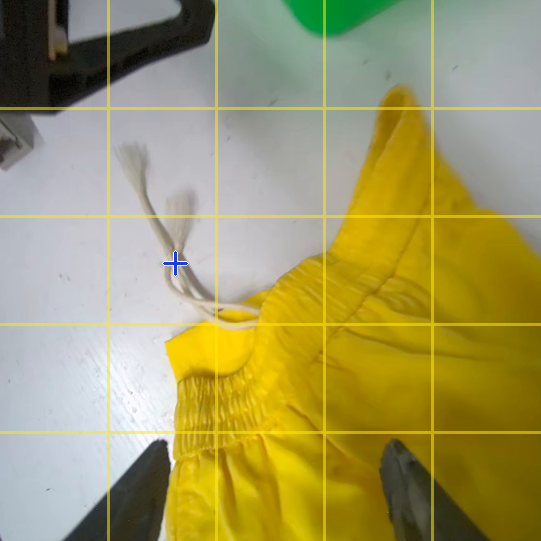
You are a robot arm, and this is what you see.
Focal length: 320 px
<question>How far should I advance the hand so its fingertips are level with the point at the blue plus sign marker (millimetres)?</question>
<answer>approximately 169 millimeters</answer>
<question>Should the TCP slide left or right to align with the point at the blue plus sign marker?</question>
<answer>left</answer>
